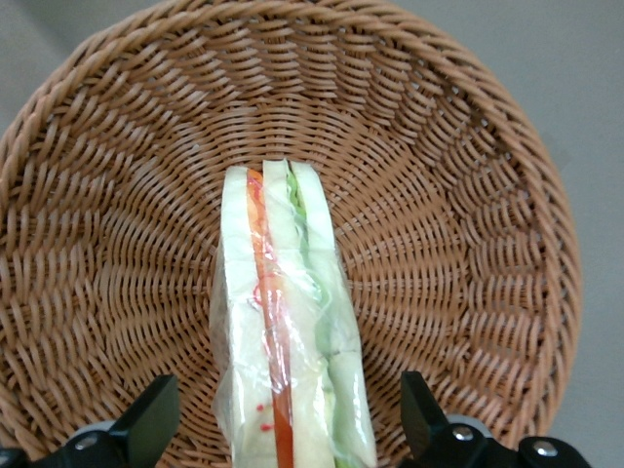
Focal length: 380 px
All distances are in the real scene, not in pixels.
* **est. distance the spot at (106, 217) to the spot at (253, 174):** 10.2 centimeters
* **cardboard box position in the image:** no cardboard box in this image
* **basket (x, y):** (458, 196)
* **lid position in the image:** not found
